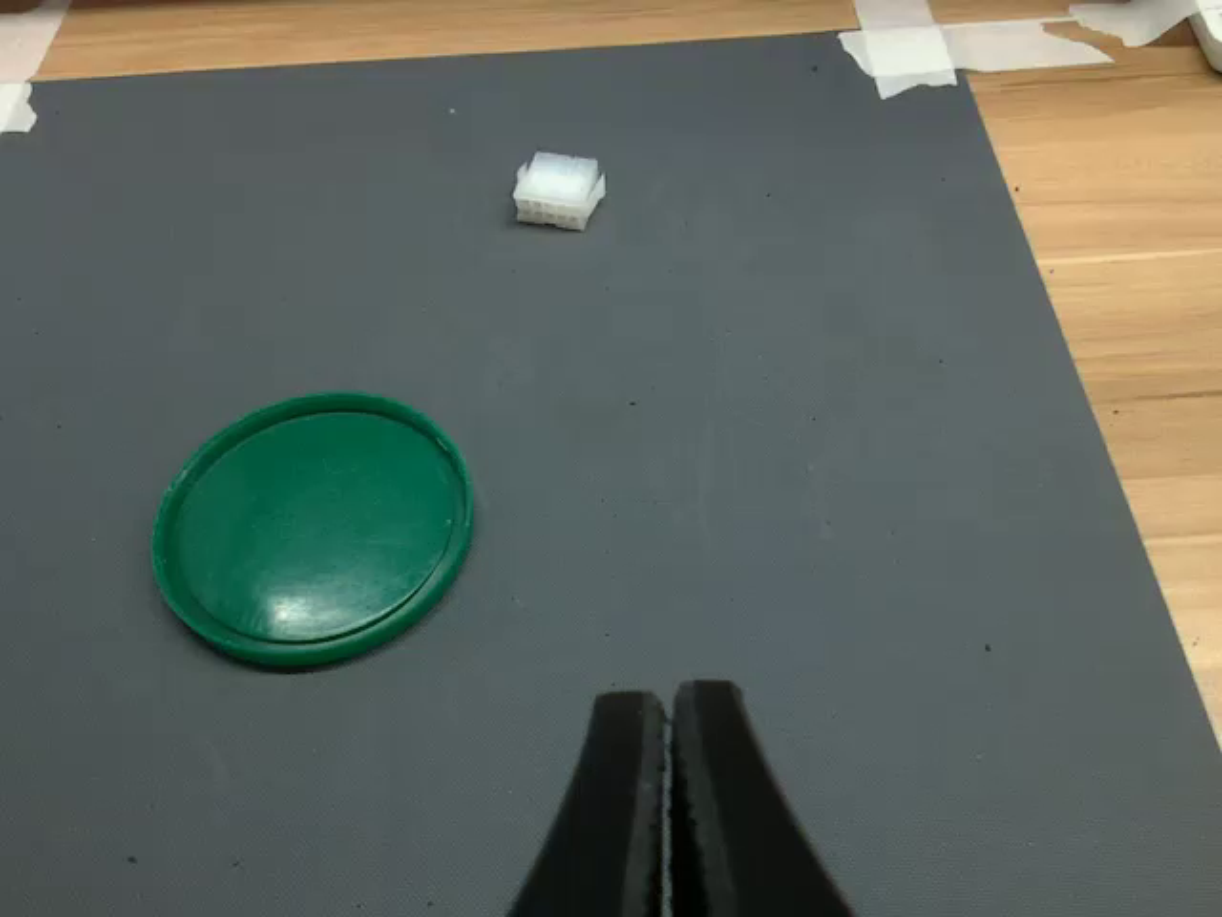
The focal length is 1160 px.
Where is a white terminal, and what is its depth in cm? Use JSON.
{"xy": [558, 191], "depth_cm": 40.1}
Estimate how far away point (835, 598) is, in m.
0.308
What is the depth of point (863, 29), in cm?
47.1
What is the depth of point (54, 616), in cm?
32.0
